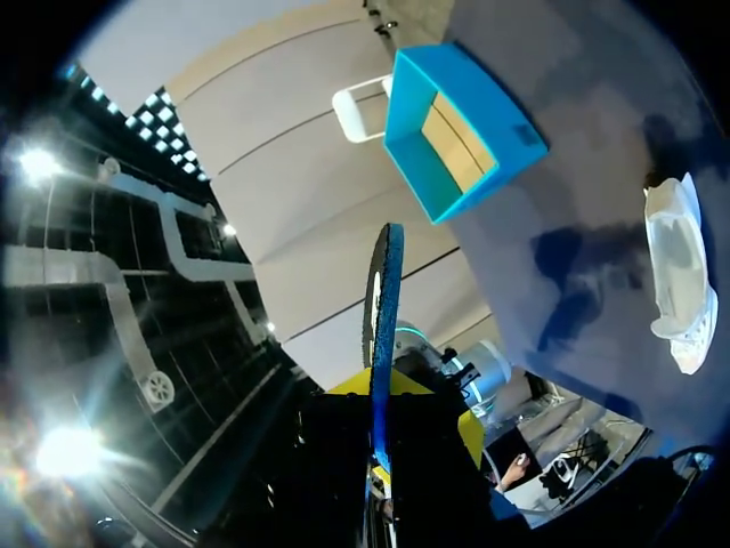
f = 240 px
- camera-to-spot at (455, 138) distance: 0.53 m.
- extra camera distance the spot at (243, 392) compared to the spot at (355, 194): 2.46 m.
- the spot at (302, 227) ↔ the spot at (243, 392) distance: 4.50 m.
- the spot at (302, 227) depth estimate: 1.77 m.
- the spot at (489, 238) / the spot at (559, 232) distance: 0.28 m.
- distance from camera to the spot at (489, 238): 0.66 m.
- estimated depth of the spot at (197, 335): 3.61 m.
